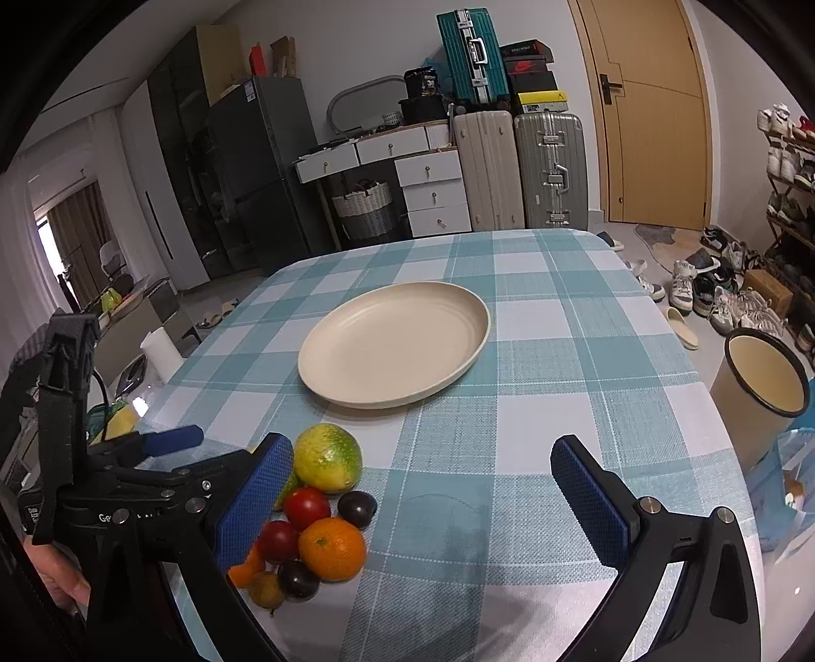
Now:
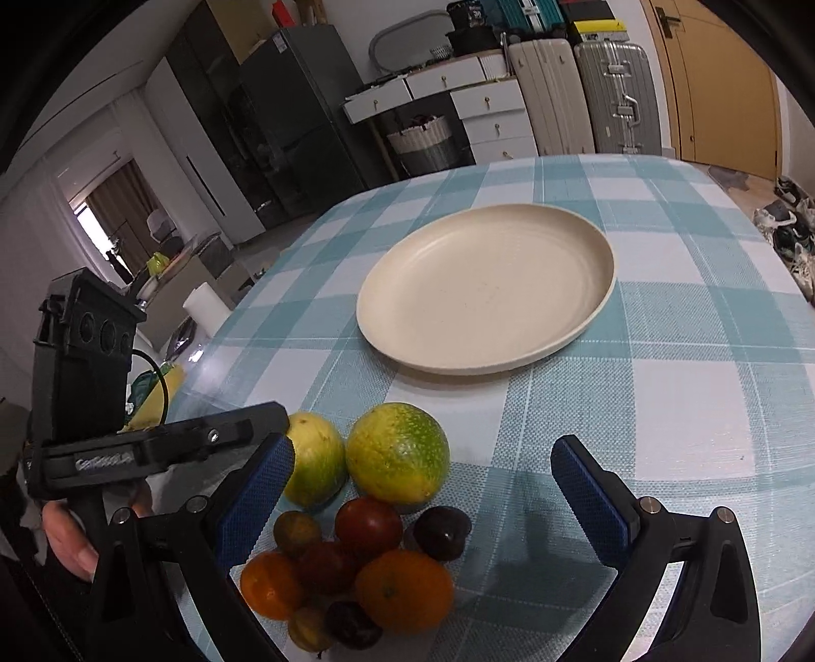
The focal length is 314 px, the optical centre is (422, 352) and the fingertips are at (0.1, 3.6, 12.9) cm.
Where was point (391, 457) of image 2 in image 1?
[324, 456]
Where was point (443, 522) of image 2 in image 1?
[359, 499]
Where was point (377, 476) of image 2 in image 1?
[314, 468]
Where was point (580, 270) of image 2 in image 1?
[468, 333]
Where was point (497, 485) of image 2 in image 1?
[395, 480]
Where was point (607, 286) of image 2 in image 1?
[479, 344]
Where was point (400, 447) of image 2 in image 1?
[330, 450]
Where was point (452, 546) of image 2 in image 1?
[366, 516]
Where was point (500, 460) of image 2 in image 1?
[397, 464]
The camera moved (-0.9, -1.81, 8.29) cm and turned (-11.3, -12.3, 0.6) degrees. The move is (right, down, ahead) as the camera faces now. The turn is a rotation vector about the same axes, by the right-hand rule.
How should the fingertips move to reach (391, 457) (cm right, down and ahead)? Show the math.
Match in image 1: (324, 456)
Lens distortion: too large to triangulate
Depth by eye ~ 13.4 cm
Right of the camera ~ -1.4 cm
Down from the camera ~ 4.7 cm
Offset = (right, down, depth) - fingertips = (-1.4, 4.7, 13.4) - (0.1, 3.6, 12.9) = (-1.5, 1.1, 0.5) cm
Between the fingers? maybe
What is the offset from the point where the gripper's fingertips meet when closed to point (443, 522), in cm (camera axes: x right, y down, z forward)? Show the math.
Match in image 1: (359, 499)
Lens distortion: significant, but it mostly cancels in the depth
With the camera's turn undone = (359, 499) rotated by (11.3, 12.3, -0.6) degrees = (430, 427)
Disparity in y = 427 - 522 = -95 px
Pixels from centre = 427 - 352 = 75 px
Depth = (focal length * move down - pixels from centre * move ahead) / disparity = (314 * (-1.81) - 75 * 8.29) / (-95) = (-568.34 - 621.75) / (-95) = -1190.09 / (-95) = 12.5 cm
Right of the camera ~ 1.0 cm
Down from the camera ~ 7.6 cm
Offset = (right, down, depth) - fingertips = (1.0, 7.6, 12.5) - (0.1, 3.6, 12.9) = (0.9, 4.0, -0.4) cm
Between the fingers? no
